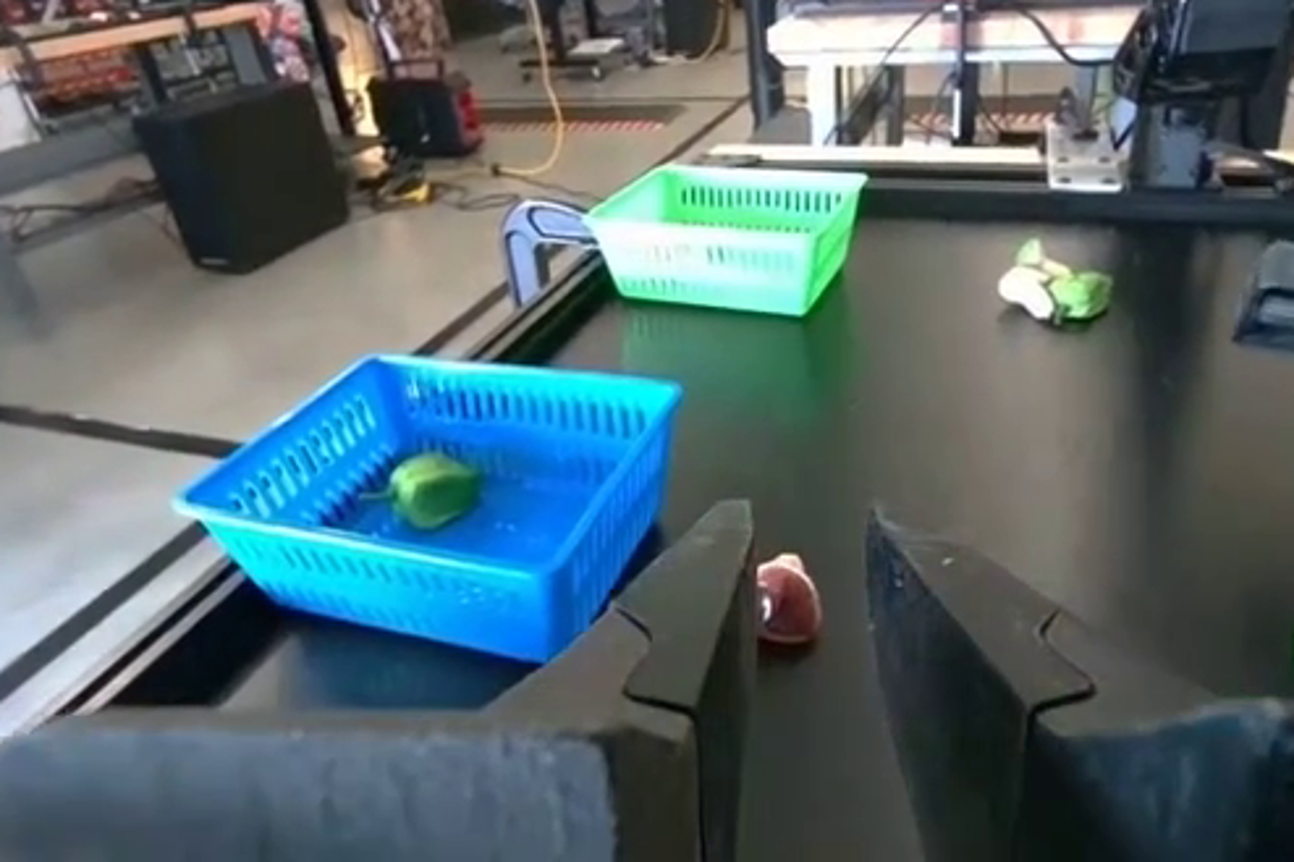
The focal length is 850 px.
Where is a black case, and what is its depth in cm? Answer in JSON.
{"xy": [252, 176], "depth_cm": 315.8}
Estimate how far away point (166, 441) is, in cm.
217.0
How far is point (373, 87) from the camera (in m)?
4.186
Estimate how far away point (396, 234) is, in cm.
339.2
